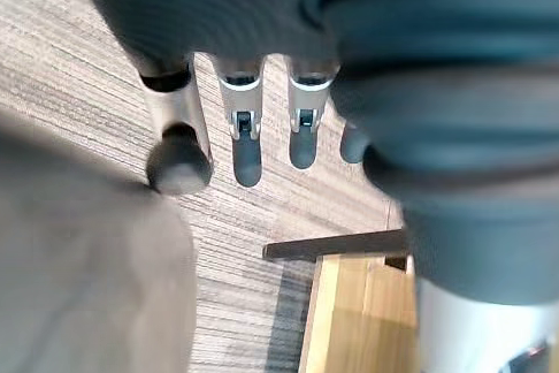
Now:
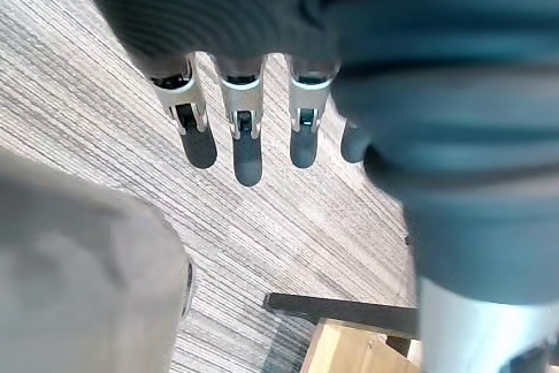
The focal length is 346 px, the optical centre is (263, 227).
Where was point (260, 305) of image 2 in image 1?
[260, 258]
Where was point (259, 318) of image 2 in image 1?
[262, 269]
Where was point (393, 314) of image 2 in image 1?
[381, 239]
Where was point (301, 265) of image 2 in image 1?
[291, 211]
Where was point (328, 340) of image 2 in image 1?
[329, 275]
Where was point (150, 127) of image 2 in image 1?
[107, 110]
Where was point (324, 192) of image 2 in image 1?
hidden
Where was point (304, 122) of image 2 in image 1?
on the gripper
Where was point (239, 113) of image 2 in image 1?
on the gripper
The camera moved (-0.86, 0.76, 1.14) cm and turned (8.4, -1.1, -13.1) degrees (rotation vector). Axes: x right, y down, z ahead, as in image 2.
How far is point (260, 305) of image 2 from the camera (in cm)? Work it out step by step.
Match in image 1: (260, 258)
Lens distortion: small
With the camera's turn undone = (260, 258) rotated by (-8.4, 1.1, 13.1) degrees = (254, 309)
Shift in x = 254 − 260 = -6 px, too small to triangulate
Depth by eye ≈ 47.0 cm
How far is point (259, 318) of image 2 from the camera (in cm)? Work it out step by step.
Match in image 1: (262, 269)
Lens distortion: small
With the camera's turn undone = (262, 269) rotated by (-8.4, 1.1, 13.1) degrees = (253, 321)
Shift in x = 253 − 259 = -6 px, too small to triangulate
Depth by eye ≈ 46.6 cm
